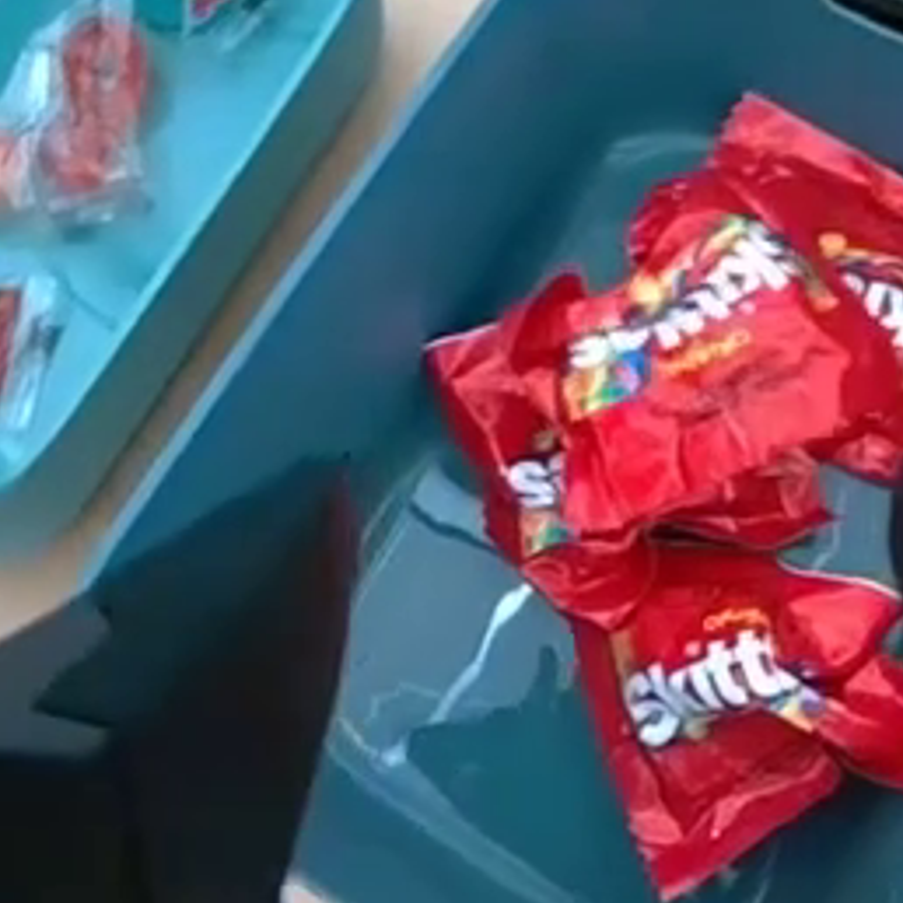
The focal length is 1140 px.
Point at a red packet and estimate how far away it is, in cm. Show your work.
Pixel: (722, 358)
Opposite edges: (558, 419), (823, 277)
Span in pixels = sqrt((823 - 558)^2 + (419 - 277)^2) = 301 px
Physical span: about 6.6 cm
Depth = focal length * physical span / span in pixels = 1140 * 6.6 / 301 = 25.0 cm
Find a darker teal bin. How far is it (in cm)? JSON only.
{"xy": [663, 8], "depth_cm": 25.2}
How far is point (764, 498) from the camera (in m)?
0.231
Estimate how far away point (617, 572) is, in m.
0.227
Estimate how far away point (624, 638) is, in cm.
22.3
